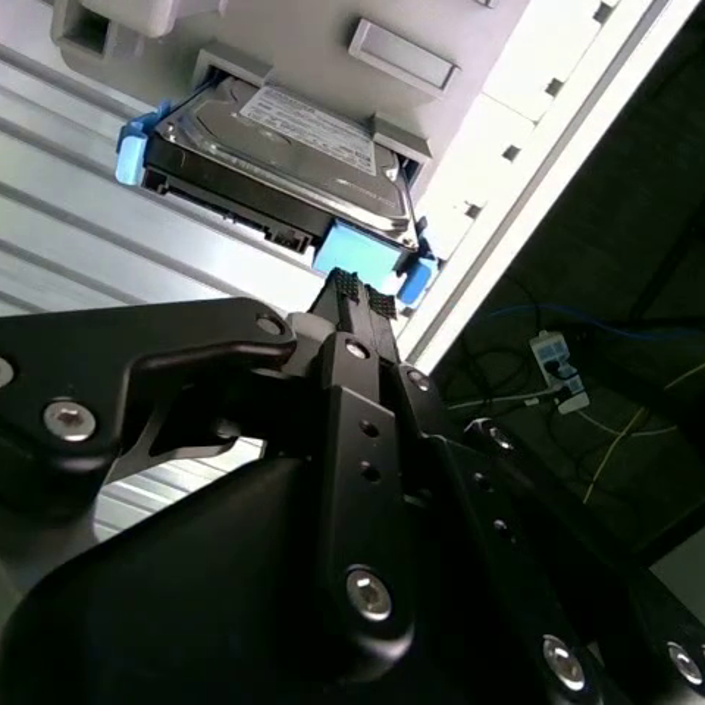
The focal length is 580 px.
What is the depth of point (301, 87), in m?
0.32
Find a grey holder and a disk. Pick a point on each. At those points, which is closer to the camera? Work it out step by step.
Grey holder: at (400, 55), depth ≈ 29.8 cm
Disk: at (278, 153), depth ≈ 21.7 cm
Comparison: 21.7 < 29.8
Closer to the camera: disk
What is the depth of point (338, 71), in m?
0.31
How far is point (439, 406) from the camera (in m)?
0.12
